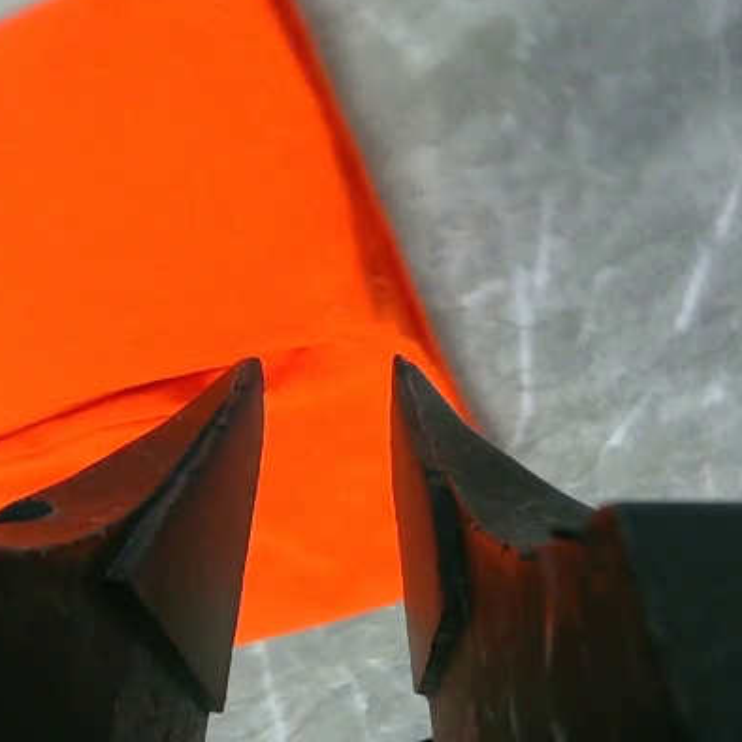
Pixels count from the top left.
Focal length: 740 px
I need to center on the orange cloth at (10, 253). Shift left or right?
left

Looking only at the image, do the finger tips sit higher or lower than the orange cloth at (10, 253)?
lower

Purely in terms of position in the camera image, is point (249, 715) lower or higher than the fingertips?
lower

